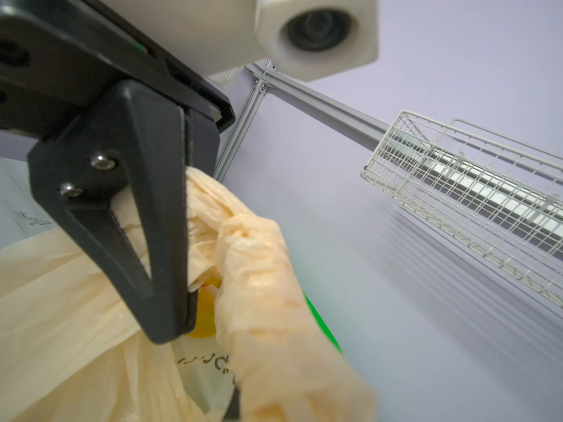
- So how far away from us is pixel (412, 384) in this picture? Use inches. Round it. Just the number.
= 15
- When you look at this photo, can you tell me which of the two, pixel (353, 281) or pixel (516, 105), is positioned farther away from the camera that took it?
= pixel (353, 281)
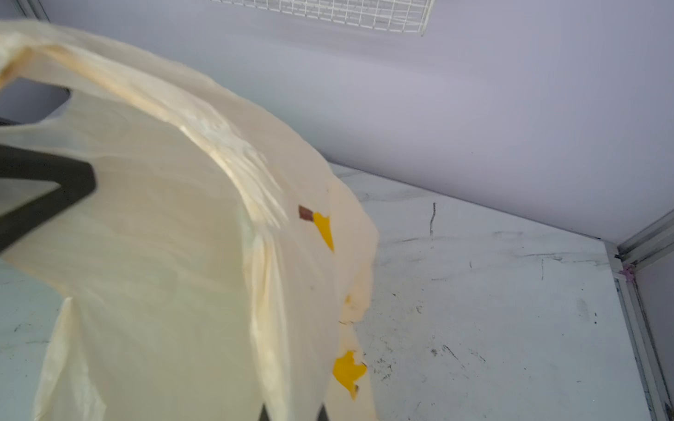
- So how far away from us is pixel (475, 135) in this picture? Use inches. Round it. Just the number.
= 21
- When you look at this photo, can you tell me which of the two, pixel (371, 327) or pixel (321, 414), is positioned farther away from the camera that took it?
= pixel (371, 327)
